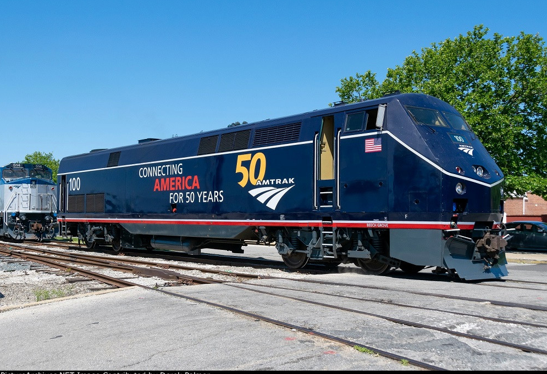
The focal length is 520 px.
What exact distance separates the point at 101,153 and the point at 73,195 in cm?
262

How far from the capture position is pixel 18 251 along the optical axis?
20614 mm

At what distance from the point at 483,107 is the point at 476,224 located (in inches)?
566

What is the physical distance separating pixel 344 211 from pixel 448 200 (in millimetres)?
2418

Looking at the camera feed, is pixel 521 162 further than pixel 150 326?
Yes

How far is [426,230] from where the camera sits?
10574 millimetres

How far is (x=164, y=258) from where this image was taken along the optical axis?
17.7 m

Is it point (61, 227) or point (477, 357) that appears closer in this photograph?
point (477, 357)

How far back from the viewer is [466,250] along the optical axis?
34.9 ft

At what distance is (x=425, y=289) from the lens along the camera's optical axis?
9.69m

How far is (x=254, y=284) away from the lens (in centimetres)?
1073

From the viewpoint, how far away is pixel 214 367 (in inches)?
195

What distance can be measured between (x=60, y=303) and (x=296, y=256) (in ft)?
20.5

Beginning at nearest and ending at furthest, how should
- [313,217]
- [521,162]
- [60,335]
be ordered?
[60,335]
[313,217]
[521,162]

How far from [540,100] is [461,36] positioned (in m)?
4.97

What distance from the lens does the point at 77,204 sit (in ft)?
70.2

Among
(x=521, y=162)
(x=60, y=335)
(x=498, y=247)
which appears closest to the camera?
(x=60, y=335)

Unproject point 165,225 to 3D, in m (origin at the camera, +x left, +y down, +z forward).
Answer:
(3.51, 1.25, 16.90)

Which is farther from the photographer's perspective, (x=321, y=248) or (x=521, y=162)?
(x=521, y=162)

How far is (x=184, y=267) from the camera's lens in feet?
46.2

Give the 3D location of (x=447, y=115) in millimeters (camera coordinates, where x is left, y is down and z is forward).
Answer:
(-3915, -1610, 11807)

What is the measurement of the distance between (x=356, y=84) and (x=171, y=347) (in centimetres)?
2722

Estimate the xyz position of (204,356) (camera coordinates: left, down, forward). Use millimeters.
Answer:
(703, 1738, 5337)
